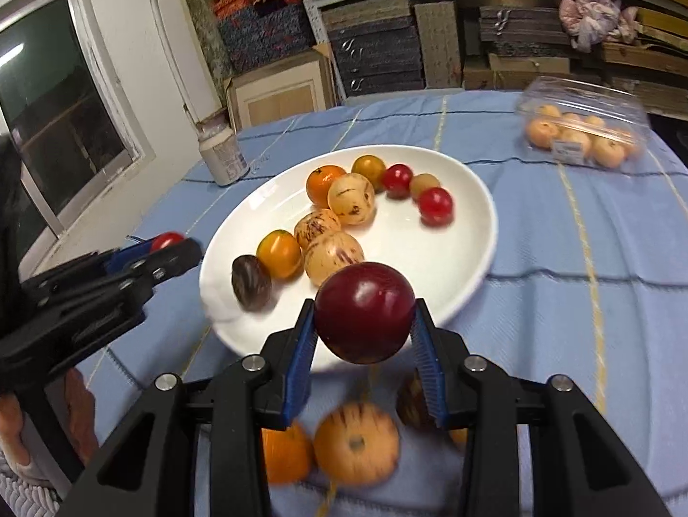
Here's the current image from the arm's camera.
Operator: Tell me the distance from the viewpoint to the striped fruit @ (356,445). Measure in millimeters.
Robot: About 119 mm.
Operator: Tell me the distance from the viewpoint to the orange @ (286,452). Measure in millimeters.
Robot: About 117 mm.
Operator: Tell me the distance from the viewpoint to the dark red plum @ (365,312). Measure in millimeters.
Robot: About 101 mm.
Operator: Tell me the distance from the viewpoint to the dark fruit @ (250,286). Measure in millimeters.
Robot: About 207 mm.
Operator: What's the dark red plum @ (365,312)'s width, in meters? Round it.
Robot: About 0.04 m.
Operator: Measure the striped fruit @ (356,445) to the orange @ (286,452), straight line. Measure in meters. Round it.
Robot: About 0.04 m.
